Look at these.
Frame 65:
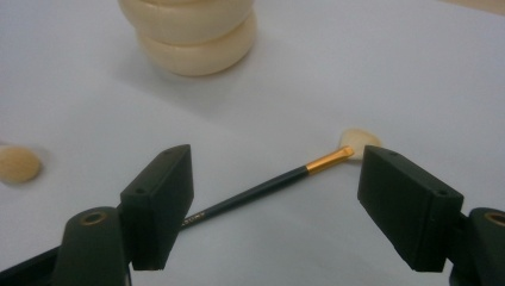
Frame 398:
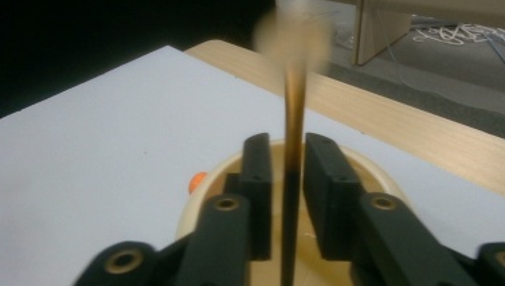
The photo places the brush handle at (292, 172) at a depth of 8.9 cm.
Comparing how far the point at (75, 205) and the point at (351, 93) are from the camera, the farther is the point at (351, 93).
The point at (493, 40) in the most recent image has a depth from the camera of 167.0 cm.
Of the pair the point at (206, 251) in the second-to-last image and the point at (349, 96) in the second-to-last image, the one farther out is the point at (349, 96) in the second-to-last image.
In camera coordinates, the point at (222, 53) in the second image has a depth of 51.2 cm.
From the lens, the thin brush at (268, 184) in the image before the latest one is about 16.9 cm away.
